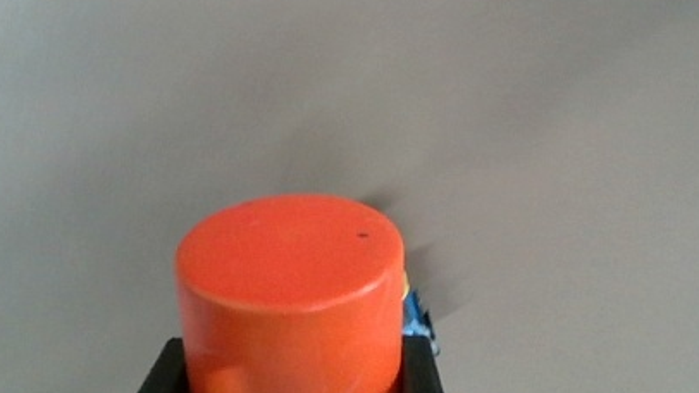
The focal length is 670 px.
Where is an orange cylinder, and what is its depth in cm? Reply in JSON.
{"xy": [291, 280], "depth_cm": 12.4}
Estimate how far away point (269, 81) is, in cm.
27.8
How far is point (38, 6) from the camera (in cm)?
26.0
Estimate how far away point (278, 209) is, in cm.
15.0
